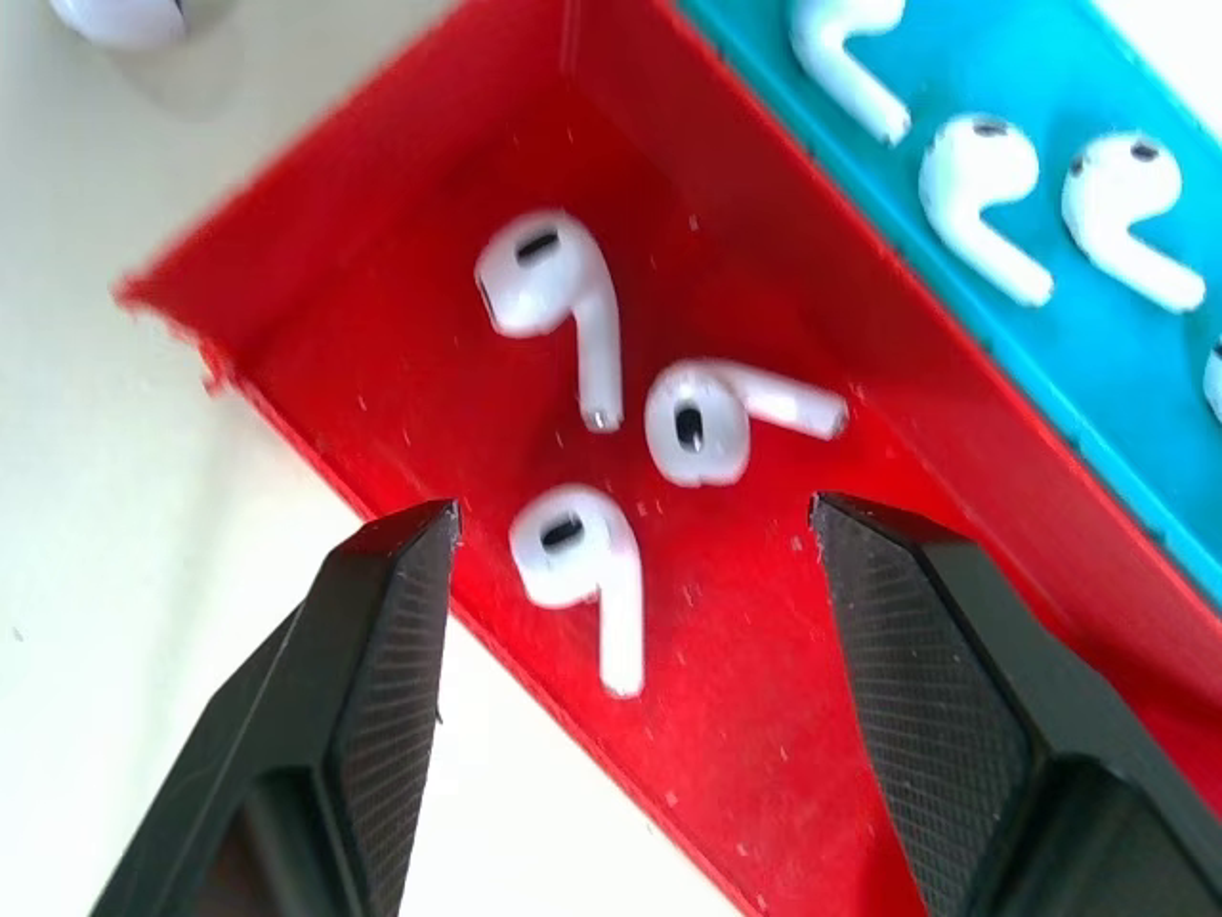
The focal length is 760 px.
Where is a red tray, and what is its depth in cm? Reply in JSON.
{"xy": [325, 295], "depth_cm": 12.0}
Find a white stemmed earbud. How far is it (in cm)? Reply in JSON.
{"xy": [1121, 180], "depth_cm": 12.7}
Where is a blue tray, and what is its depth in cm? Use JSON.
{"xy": [1037, 58], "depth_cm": 13.4}
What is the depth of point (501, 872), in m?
0.121
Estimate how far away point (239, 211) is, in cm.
9.3
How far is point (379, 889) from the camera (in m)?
0.068
